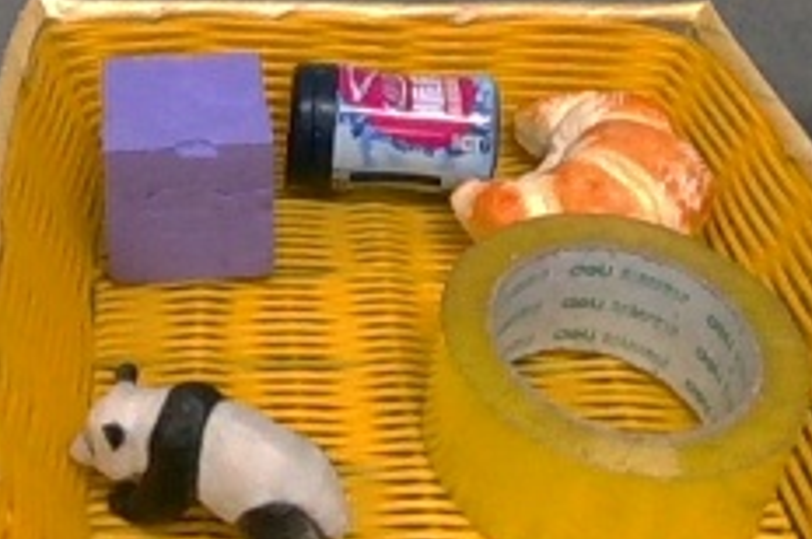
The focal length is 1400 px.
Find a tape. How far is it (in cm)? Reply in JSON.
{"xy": [603, 505], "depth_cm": 38.4}
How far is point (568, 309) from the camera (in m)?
0.467
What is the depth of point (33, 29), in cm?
53.5
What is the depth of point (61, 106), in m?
0.530
